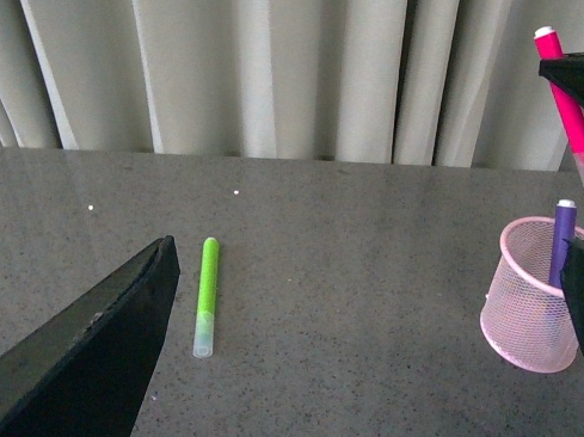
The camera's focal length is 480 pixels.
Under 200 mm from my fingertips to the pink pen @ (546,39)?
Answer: No
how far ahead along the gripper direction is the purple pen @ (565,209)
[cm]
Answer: 23.9
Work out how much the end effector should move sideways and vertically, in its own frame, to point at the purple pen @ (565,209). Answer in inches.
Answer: 7.5 right and 6.4 down
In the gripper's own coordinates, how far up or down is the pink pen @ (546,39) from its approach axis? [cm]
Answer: 2.2 down
